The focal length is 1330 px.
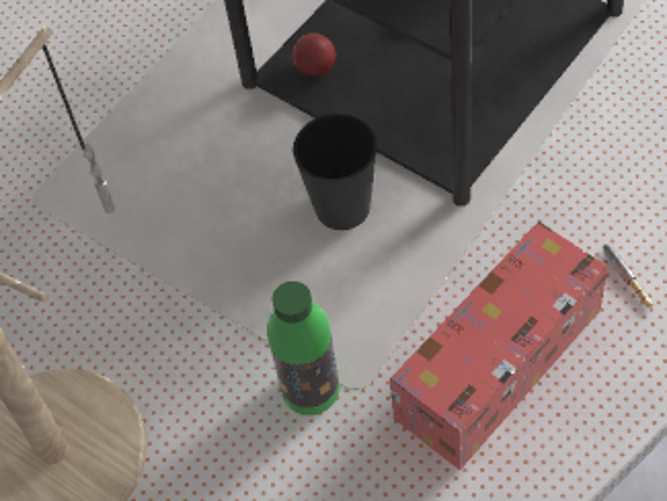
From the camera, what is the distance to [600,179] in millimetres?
1246

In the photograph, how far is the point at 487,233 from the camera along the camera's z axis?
48.21 inches

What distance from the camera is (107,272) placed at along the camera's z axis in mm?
1235

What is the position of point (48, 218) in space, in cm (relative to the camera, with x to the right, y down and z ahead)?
(-27.1, -3.0, 127.3)

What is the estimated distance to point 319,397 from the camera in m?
1.116

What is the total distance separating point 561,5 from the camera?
4.450ft

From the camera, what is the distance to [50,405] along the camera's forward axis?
45.30 inches

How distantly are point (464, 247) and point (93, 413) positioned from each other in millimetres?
360

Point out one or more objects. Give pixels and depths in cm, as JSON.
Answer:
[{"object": "box", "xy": [497, 343], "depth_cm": 107.8}, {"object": "ball", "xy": [312, 54], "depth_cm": 129.7}]

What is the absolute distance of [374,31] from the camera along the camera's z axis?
1.357m

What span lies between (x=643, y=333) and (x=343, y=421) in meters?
0.270

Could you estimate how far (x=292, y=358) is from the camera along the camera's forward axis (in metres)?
1.054

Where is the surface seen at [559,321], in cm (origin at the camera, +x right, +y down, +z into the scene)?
(18.4, 5.7, 108.6)
